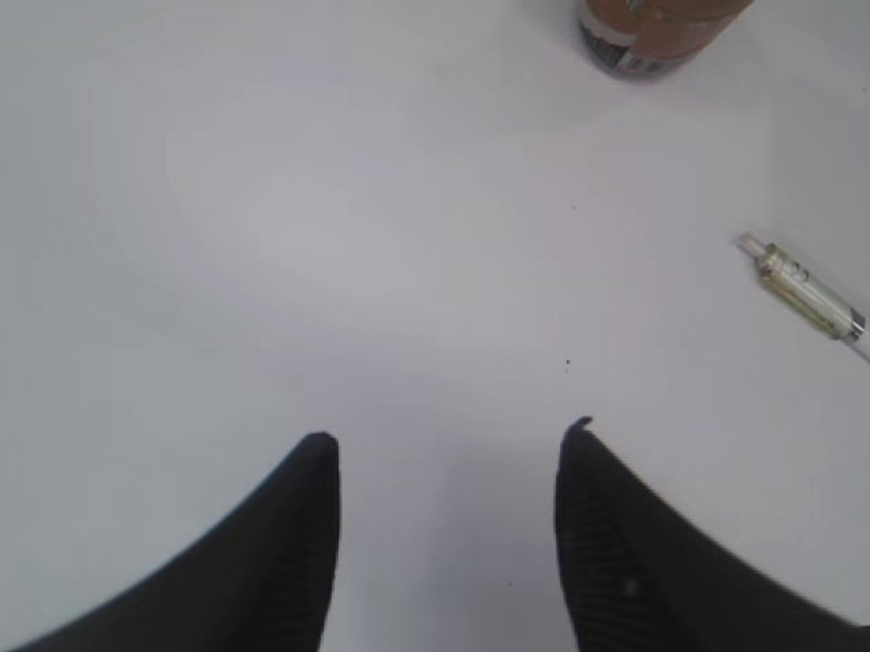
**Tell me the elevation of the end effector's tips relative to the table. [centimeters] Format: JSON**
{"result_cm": 16.0}

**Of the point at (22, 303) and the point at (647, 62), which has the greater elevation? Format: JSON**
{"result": "point at (647, 62)"}

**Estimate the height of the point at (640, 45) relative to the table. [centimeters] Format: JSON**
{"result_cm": 3.3}

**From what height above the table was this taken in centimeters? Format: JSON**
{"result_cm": 28.1}

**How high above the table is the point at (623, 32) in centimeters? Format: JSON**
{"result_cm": 3.5}

